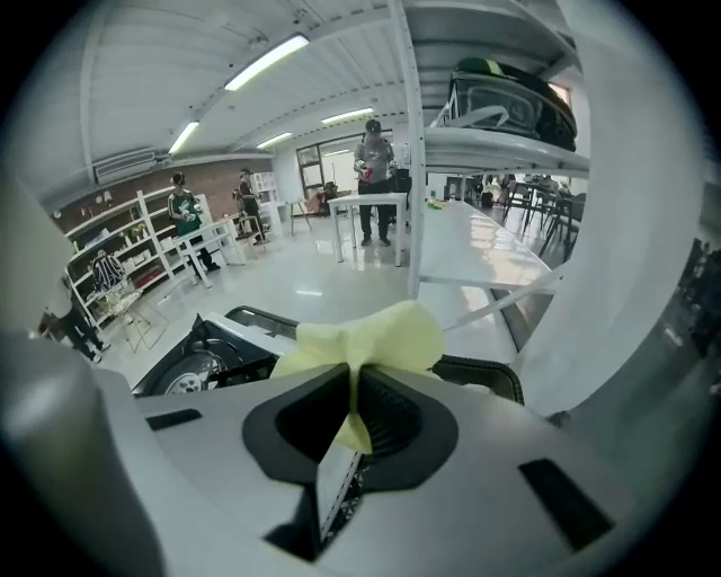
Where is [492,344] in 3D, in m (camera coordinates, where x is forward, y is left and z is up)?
(0.712, -0.709, -0.327)

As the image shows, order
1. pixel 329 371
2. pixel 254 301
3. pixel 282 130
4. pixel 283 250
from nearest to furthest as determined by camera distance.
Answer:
pixel 329 371 → pixel 254 301 → pixel 283 250 → pixel 282 130

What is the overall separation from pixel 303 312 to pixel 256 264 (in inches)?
64.22

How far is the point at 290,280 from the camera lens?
1891 millimetres

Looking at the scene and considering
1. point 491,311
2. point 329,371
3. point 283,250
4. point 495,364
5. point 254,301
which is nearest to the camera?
point 329,371

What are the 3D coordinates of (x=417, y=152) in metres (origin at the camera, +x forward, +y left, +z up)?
(0.324, -0.141, 0.297)

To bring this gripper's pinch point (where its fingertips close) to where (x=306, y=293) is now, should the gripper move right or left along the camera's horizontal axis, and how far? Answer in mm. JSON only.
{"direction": "left", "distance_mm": 475}

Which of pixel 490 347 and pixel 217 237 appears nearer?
pixel 490 347

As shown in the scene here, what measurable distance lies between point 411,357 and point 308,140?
19.408ft

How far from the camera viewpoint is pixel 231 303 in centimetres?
160.4

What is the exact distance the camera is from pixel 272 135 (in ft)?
11.536

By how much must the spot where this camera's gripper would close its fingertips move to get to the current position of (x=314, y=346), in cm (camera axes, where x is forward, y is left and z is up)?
(1.5, 2.4, 0.4)

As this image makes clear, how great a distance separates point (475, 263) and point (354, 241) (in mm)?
2090

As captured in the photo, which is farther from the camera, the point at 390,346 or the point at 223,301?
the point at 223,301

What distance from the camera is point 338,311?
4.437ft

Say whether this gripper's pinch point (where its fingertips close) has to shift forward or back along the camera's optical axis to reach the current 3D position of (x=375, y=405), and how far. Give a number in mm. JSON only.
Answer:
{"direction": "back", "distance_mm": 22}

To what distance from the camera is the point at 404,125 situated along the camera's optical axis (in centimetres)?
351.3

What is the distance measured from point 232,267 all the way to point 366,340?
316.3cm

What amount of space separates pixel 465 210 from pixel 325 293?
1552 millimetres

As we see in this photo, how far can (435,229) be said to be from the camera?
0.933m

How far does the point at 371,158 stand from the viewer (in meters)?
1.924

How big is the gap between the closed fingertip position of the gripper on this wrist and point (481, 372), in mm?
241

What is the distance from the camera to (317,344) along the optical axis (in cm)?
12.1

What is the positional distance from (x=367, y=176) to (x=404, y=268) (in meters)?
1.344

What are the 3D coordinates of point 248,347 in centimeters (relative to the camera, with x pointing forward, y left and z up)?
(19.0, 13.9, -8.6)

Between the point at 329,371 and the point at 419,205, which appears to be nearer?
the point at 329,371

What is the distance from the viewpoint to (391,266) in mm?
1894
